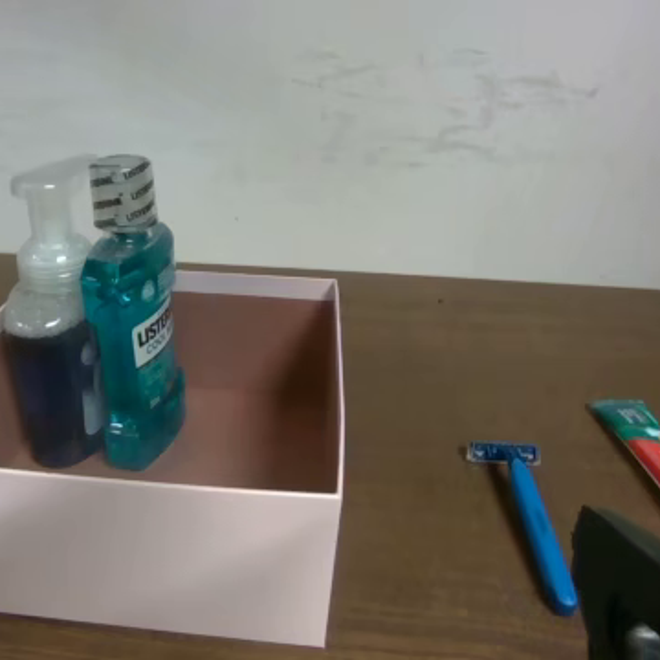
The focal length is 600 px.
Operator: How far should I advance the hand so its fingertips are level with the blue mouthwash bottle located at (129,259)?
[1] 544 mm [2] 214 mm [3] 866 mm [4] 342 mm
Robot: [2] 214 mm
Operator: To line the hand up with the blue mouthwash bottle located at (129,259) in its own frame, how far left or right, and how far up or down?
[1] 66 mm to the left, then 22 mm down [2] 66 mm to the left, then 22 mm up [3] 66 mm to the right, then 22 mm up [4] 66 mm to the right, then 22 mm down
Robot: [1] 66 mm to the left, then 22 mm down
